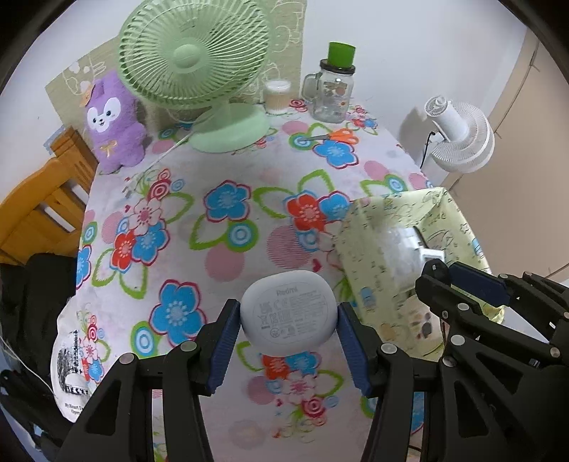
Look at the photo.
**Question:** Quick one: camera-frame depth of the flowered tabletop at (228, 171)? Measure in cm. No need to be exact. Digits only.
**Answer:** 35

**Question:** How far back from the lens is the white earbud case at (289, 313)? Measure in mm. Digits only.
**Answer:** 106

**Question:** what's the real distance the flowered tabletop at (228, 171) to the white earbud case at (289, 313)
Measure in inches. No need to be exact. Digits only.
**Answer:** 12

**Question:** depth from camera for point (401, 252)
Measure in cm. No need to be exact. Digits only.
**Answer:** 23

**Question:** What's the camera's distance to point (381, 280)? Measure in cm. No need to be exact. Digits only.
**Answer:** 18

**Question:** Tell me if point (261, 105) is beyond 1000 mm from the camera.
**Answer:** no

